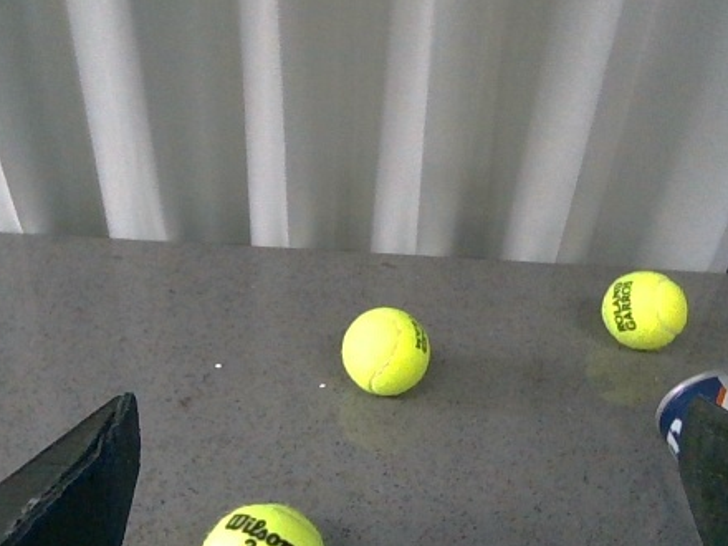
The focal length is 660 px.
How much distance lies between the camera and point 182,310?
1.955ft

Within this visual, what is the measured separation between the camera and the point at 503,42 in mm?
618

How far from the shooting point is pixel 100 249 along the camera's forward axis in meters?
0.682

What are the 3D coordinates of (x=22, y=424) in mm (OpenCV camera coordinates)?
(-244, 108, 459)

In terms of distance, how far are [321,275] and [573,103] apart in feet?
0.957

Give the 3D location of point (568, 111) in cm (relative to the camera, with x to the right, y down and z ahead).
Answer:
(19.4, -15.3, 63.4)

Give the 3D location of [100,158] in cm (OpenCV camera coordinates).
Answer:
(-27.0, -11.8, 66.7)

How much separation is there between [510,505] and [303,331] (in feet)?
0.768

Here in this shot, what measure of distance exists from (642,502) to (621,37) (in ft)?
1.307

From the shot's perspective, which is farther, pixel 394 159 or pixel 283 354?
pixel 394 159

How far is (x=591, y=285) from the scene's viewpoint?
691mm

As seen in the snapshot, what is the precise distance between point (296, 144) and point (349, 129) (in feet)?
0.185

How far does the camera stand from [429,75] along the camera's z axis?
23.99 inches

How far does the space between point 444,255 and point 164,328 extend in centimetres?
31.1

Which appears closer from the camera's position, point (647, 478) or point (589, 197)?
point (647, 478)

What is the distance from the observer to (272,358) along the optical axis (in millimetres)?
544

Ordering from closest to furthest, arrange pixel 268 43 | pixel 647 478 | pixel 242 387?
pixel 647 478, pixel 242 387, pixel 268 43

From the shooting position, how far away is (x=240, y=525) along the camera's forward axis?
329 millimetres

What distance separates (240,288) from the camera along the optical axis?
63.4 centimetres

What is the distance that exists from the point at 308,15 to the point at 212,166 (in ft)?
0.627

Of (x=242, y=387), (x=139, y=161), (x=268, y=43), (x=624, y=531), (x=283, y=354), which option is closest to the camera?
(x=624, y=531)

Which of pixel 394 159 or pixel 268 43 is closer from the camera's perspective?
pixel 268 43

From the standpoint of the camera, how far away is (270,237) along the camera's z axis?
708 mm
